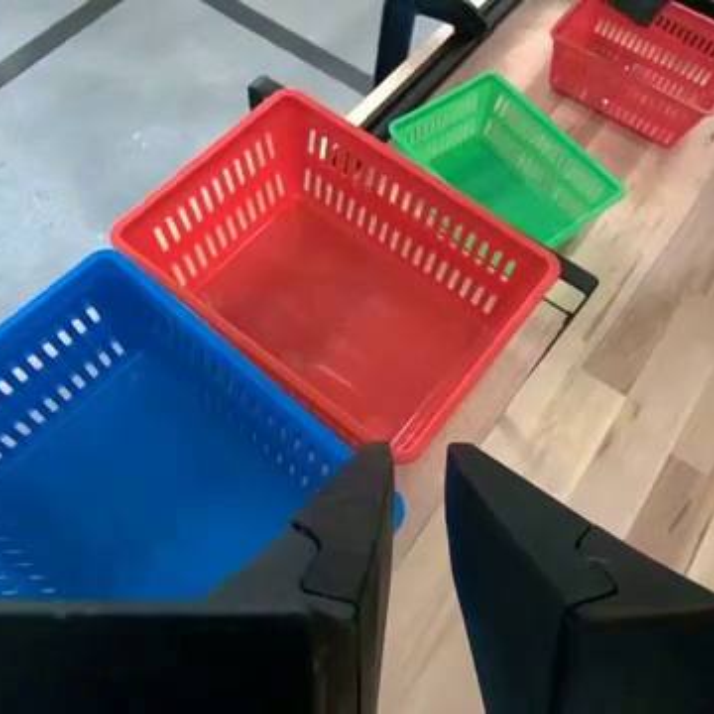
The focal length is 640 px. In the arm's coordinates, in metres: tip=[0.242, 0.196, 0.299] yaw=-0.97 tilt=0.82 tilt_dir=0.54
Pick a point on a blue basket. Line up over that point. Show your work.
Blue basket: at (100, 447)
Going straight down, the gripper lands at: (361, 627)
Gap right in the image ≈ -0.114 m
Gap up in the image ≈ 0.058 m
Image right, in the arm's axes = (cos(yaw), sin(yaw)) = (cos(-0.97), sin(-0.97)) = (0.565, -0.825)
Image up, in the arm's axes = (-sin(yaw), cos(yaw)) = (0.825, 0.565)
Move = gap right × image right + gap up × image up = -0.114 × (0.565, -0.825) + 0.058 × (0.825, 0.565) = (-0.017, 0.127) m
New position = tip + move = (0.242, 0.196) + (-0.017, 0.127) = (0.225, 0.323) m
Distance to move = √((-0.017)² + 0.127²) = 0.128 m
Lined up already (within 0.02 m)? 0.128 ≥ 0.02, so no
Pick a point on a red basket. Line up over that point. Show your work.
Red basket: at (336, 288)
Going straight down, the gripper lands at: (361, 627)
Gap right in the image ≈ -0.018 m
Gap up in the image ≈ 0.142 m
Image right, in the arm's axes = (cos(yaw), sin(yaw)) = (cos(-0.97), sin(-0.97)) = (0.565, -0.825)
Image up, in the arm's axes = (-sin(yaw), cos(yaw)) = (0.825, 0.565)
Move = gap right × image right + gap up × image up = -0.018 × (0.565, -0.825) + 0.142 × (0.825, 0.565) = (0.107, 0.095) m
New position = tip + move = (0.242, 0.196) + (0.107, 0.095) = (0.349, 0.291) m
Distance to move = √(0.107² + 0.095²) = 0.143 m
Lined up already (within 0.02 m)? 0.143 ≥ 0.02, so no
